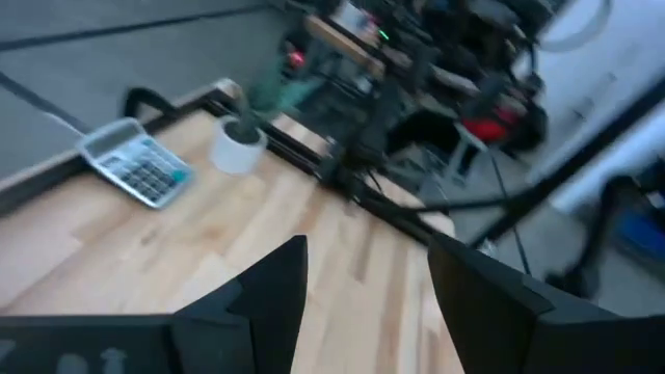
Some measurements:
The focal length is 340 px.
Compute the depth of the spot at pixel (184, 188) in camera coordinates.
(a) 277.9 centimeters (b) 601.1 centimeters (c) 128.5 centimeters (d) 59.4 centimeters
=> d
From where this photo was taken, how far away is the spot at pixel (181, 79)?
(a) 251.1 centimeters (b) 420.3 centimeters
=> a
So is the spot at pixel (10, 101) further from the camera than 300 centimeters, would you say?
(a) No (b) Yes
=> a
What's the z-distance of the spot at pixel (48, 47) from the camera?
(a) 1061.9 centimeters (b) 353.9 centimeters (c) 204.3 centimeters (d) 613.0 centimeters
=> c
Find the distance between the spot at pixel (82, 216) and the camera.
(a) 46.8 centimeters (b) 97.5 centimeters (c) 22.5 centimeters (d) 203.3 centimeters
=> a
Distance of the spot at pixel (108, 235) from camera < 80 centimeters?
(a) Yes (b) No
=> a
